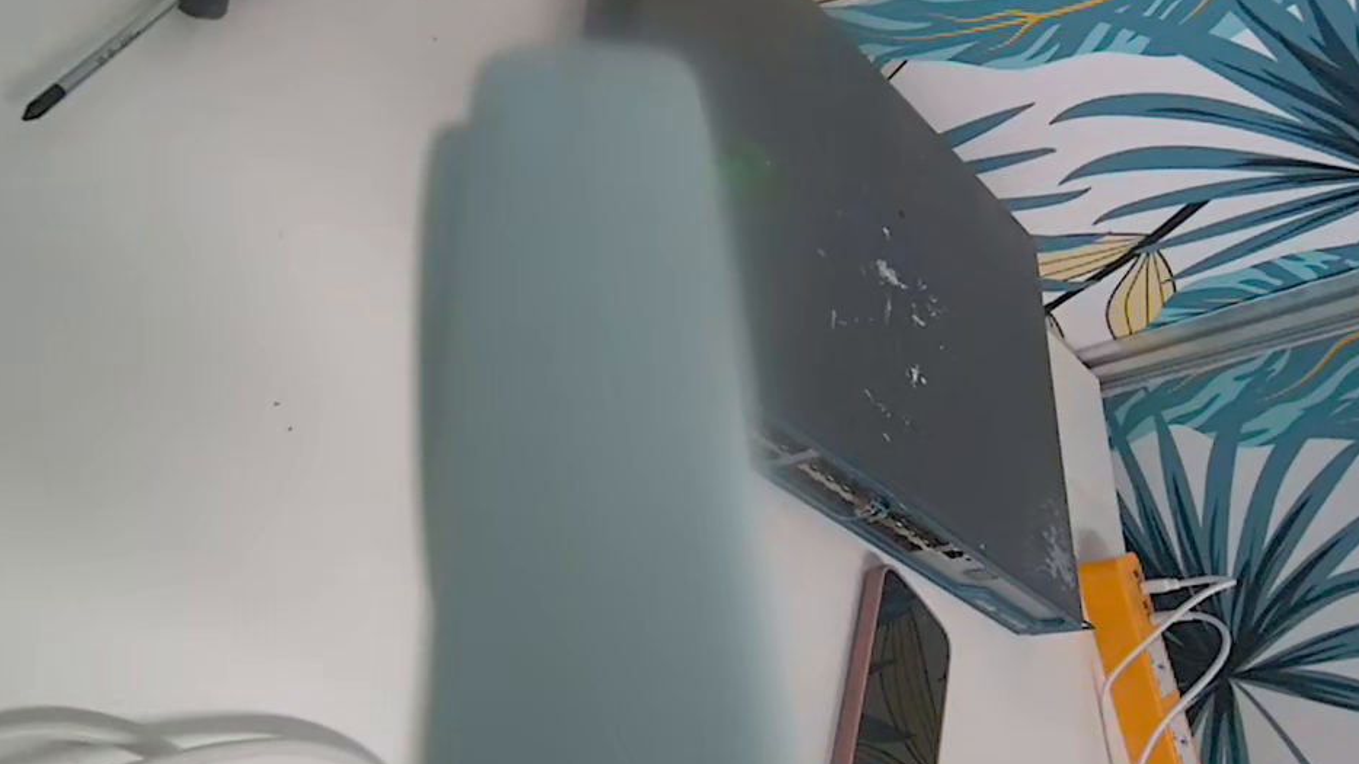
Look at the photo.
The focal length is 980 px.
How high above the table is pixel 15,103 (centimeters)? 0.0 cm
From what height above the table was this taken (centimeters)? 29.4 cm
